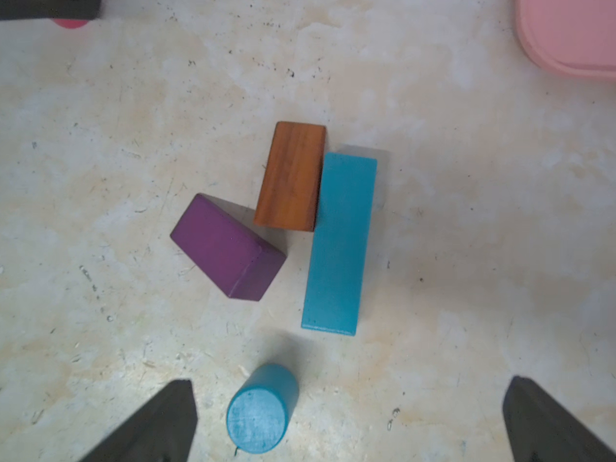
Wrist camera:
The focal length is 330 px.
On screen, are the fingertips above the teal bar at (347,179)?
No.
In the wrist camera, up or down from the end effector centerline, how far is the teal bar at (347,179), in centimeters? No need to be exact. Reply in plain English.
Estimate: 2 centimeters up.
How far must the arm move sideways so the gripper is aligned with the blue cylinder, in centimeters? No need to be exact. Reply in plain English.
Should be 4 centimeters left.
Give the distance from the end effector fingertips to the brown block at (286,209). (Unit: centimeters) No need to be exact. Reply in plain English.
Approximately 9 centimeters.
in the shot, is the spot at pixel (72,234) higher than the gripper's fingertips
Yes.
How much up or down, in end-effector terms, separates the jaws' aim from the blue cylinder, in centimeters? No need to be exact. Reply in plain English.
Target offset 6 centimeters down.
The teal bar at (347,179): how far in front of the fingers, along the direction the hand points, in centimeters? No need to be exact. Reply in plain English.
Still 10 centimeters.
